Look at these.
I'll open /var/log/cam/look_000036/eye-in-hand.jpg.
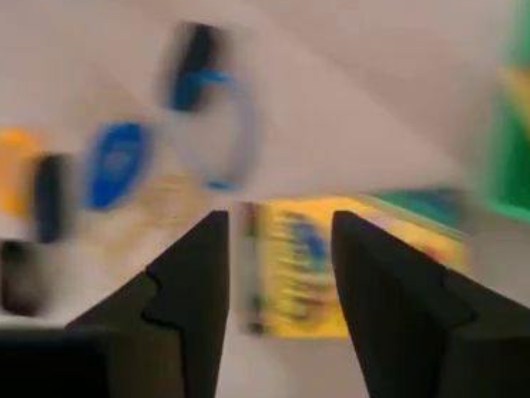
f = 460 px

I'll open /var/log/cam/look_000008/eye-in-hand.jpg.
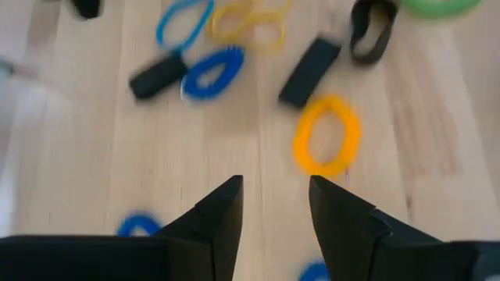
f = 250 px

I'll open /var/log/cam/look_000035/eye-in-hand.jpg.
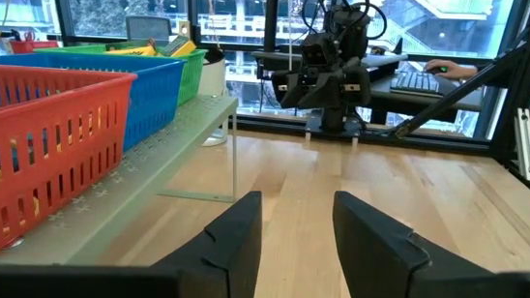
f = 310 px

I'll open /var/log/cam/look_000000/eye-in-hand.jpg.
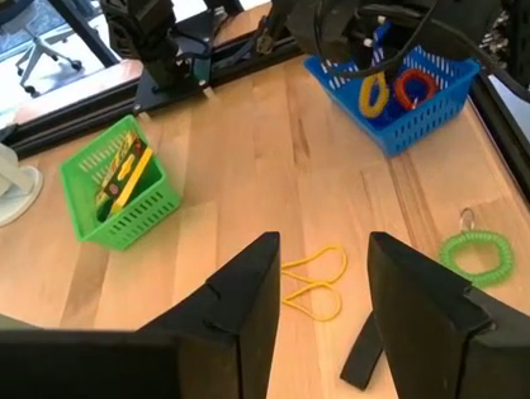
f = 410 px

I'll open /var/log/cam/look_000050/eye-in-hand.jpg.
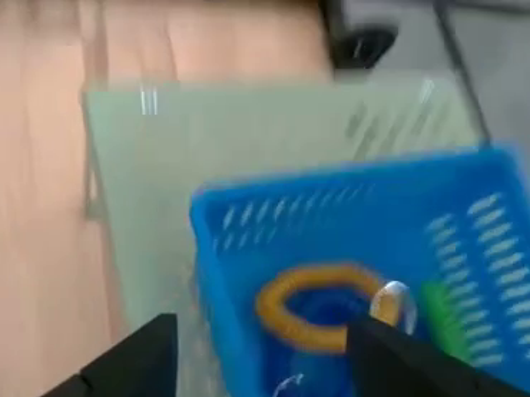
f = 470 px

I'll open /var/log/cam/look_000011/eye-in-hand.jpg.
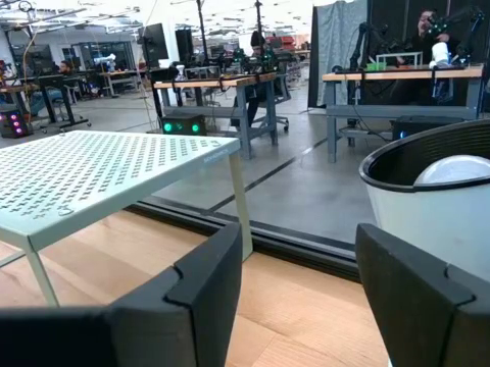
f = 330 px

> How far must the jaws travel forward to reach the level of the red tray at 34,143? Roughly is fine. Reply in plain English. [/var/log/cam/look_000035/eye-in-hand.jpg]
Around 3 cm forward.
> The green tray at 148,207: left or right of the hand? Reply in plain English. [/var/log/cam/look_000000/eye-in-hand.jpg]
Pretty sure it's left.
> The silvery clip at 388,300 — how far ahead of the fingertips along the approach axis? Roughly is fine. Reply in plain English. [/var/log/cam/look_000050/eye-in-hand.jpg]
The silvery clip at 388,300: 8 cm.
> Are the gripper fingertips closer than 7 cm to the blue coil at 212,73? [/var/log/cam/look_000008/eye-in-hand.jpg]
no
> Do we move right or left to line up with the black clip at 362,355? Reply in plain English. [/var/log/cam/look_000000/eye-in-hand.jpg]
Should be right.
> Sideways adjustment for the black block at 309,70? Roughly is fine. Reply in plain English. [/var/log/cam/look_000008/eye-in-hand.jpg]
Should be 3 cm right.
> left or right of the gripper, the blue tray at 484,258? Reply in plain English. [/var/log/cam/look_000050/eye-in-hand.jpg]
Right.
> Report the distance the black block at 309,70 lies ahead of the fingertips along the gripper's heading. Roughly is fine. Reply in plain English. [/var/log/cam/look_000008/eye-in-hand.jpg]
About 9 cm.
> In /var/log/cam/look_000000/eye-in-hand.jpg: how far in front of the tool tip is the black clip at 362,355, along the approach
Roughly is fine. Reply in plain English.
14 cm along the approach axis.
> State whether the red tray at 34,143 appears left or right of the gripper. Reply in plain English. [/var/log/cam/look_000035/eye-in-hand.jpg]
left
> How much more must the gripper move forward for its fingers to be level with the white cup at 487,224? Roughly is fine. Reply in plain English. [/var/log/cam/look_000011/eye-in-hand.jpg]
3 cm in the pointing direction.
